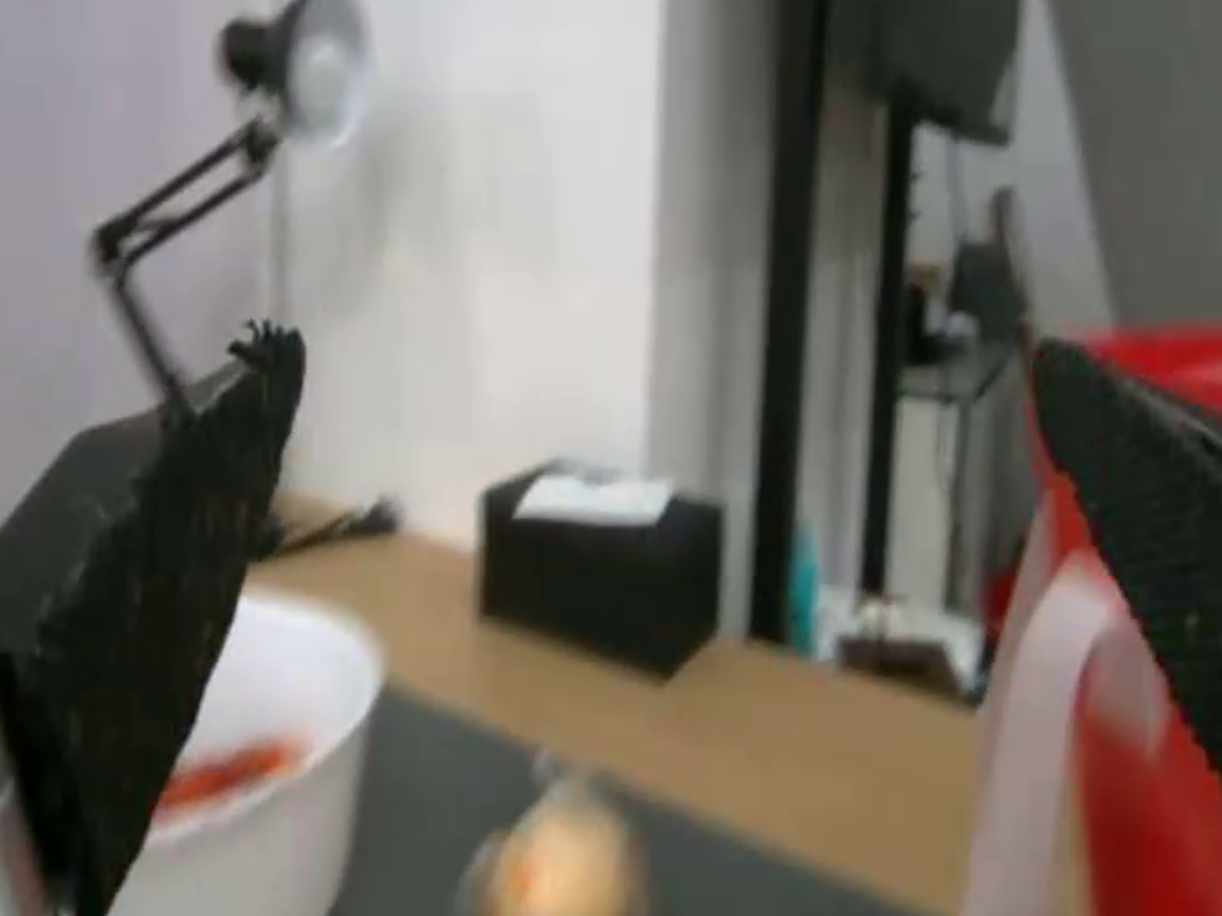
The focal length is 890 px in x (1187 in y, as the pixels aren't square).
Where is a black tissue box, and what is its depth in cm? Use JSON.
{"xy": [607, 587], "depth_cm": 74.9}
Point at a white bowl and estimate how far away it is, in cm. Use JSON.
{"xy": [234, 875], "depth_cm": 40.4}
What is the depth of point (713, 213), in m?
0.94
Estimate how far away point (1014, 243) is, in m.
2.59
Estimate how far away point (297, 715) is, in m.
0.56
